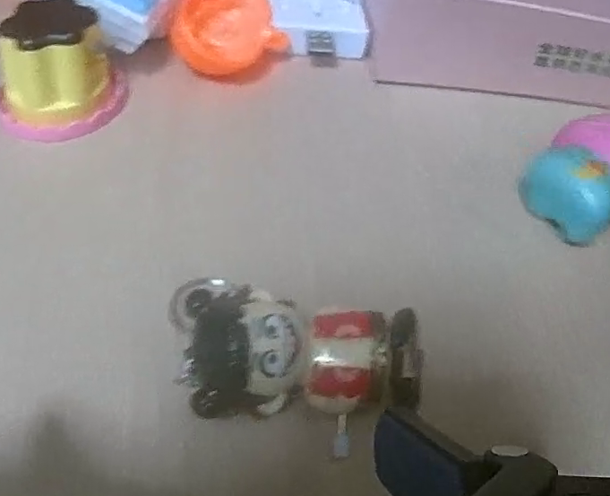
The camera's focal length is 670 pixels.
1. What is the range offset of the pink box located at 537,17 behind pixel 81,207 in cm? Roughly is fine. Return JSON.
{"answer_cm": 5}
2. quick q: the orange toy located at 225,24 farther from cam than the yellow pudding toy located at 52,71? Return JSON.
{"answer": true}
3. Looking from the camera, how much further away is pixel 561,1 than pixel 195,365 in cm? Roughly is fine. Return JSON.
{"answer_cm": 9}
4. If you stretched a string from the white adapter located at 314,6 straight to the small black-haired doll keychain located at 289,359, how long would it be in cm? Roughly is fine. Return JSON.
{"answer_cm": 19}
